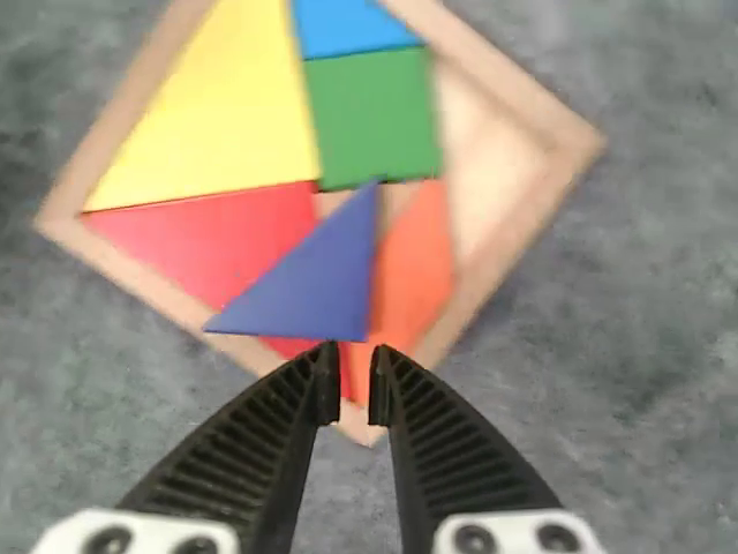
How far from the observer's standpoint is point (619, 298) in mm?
174

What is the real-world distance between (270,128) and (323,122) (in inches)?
0.61

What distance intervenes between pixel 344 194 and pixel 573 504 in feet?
0.438

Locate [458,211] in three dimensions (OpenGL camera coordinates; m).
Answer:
(0.030, 0.018, -0.164)

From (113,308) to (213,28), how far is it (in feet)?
0.300

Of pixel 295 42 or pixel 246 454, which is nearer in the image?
pixel 246 454

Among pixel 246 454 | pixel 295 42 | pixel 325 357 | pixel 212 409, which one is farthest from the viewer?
pixel 212 409

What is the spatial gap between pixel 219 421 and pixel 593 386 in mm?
132

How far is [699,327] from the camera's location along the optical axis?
0.176 m

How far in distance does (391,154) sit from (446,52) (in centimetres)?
3.3

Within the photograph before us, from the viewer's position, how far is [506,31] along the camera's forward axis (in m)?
0.159

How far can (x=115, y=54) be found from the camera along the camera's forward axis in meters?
0.157

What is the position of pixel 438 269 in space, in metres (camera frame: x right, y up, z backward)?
(0.023, 0.000, -0.159)

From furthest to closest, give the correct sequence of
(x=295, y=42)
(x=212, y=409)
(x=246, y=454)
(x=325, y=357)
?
(x=212, y=409), (x=295, y=42), (x=325, y=357), (x=246, y=454)

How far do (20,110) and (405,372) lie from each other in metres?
0.140

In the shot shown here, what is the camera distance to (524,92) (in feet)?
0.508

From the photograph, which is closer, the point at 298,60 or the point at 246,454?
the point at 246,454

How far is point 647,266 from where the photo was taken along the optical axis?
17.2cm

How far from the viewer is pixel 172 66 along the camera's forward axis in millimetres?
152

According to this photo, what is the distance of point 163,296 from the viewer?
0.160 metres

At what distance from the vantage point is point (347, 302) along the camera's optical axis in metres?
0.154

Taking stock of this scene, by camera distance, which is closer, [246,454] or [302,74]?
[246,454]

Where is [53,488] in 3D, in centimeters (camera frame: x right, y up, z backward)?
(-10.5, -7.4, -17.8)
